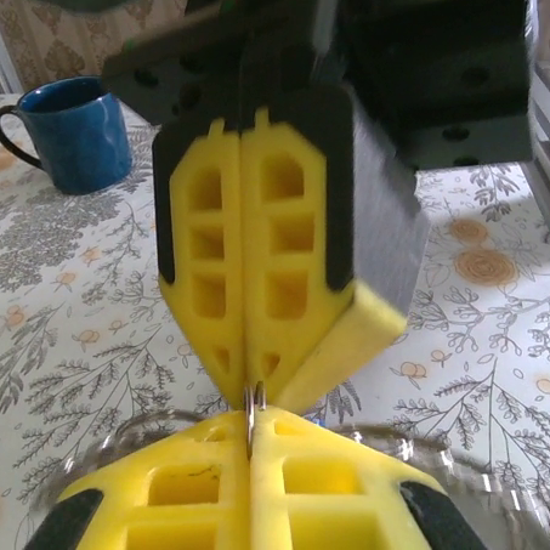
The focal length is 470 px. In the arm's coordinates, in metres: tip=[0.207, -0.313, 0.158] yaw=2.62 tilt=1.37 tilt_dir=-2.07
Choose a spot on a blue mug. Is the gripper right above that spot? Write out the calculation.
Blue mug: at (74, 122)
Spot straight below the gripper: below the picture
Error right in the picture ≈ -0.153 m
Error up in the picture ≈ 0.335 m
Picture right, in the arm's axes = (cos(yaw), sin(yaw)) = (cos(2.62), sin(2.62)) = (-0.867, 0.498)
Picture up, in the arm's axes = (-sin(yaw), cos(yaw)) = (-0.498, -0.867)
Move = error right × picture right + error up × picture up = -0.153 × (-0.867, 0.498) + 0.335 × (-0.498, -0.867) = (-0.034, -0.367) m
Target = tip + move = (0.207, -0.313) + (-0.034, -0.367) = (0.173, -0.680) m
Length of the move = √((-0.034)² + (-0.367)²) = 0.369 m
Lined up (within 0.02 m)? 0.369 ≥ 0.02, so no
